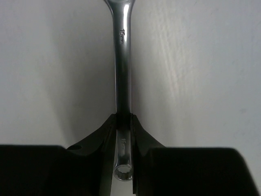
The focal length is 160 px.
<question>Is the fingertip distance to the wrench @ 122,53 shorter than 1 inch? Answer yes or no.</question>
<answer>no</answer>
